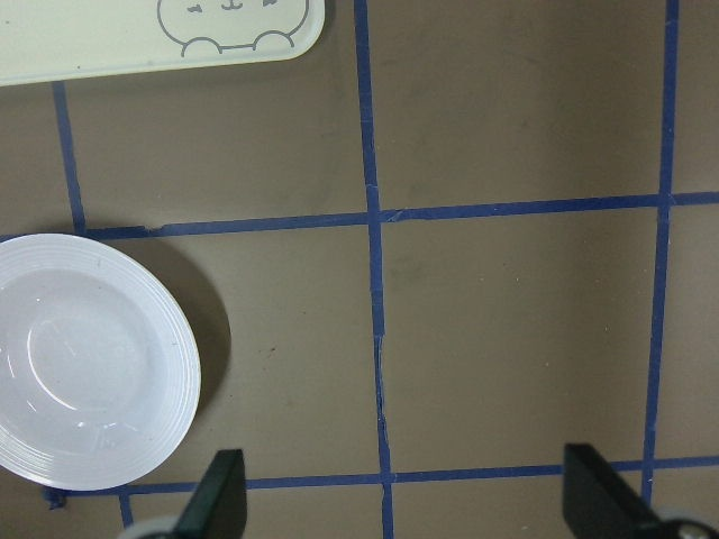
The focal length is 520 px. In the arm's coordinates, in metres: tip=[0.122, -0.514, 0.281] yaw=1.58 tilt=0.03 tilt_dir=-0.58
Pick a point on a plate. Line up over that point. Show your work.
Plate: at (101, 362)
Spot straight below the gripper: (382, 291)
Offset right in the picture ≈ -0.248 m
Offset up in the picture ≈ -0.058 m
Picture right, in the arm's axes = (cos(yaw), sin(yaw)) = (cos(1.58), sin(1.58)) = (-0.009, 1.000)
Picture up, in the arm's axes = (-sin(yaw), cos(yaw)) = (-1.000, -0.009)
Move = offset right × picture right + offset up × picture up = -0.248 × (-0.009, 1.000) + (-0.058) × (-1.000, -0.009) = (0.060, -0.247) m
Target = tip + move = (0.122, -0.514) + (0.060, -0.247) = (0.182, -0.761) m
Length of the move = √(0.060² + (-0.247)²) = 0.254 m
Already lined up (within 0.02 m)? 0.254 ≥ 0.02, so no
